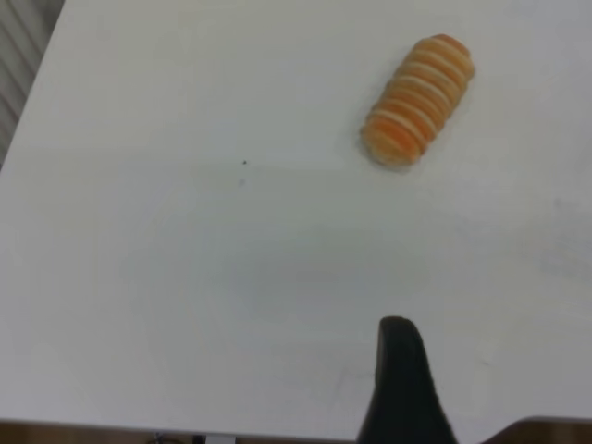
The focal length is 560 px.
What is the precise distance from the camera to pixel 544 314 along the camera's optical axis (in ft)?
1.464

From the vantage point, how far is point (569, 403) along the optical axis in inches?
16.35

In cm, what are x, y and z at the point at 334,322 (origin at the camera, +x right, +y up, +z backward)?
(2.5, -7.3, -44.1)

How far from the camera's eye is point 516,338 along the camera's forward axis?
1.434ft

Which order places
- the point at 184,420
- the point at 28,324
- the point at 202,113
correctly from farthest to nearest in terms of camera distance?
the point at 202,113
the point at 28,324
the point at 184,420

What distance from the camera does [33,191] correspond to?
0.493m

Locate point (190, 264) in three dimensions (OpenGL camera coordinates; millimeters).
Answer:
(-91, -28, -463)

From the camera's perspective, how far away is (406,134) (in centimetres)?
47.9

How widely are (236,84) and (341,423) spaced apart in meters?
0.497

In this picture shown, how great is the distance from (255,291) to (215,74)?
9.05 inches

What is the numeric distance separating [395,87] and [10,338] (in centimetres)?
37.5

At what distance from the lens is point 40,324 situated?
0.440m

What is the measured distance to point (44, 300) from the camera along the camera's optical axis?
44.8 centimetres

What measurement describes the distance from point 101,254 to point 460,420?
0.306 m

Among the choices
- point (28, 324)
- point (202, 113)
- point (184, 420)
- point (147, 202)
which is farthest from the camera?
point (202, 113)

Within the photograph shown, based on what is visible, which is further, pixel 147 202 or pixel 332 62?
pixel 332 62

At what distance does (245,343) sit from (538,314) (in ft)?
0.752

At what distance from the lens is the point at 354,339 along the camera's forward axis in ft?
1.426

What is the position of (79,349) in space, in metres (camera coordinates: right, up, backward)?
(-0.168, -0.091, -0.431)

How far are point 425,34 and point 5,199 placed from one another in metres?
0.426

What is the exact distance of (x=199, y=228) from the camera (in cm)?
47.7

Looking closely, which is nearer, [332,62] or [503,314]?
[503,314]

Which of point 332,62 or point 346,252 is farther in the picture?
point 332,62
